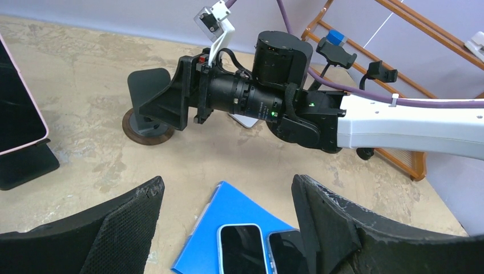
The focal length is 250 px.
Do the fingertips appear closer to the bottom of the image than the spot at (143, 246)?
no

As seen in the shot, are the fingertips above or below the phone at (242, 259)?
above

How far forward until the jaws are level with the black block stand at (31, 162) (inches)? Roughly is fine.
approximately 5 inches

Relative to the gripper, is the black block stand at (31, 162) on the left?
yes

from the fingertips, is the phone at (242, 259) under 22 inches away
yes

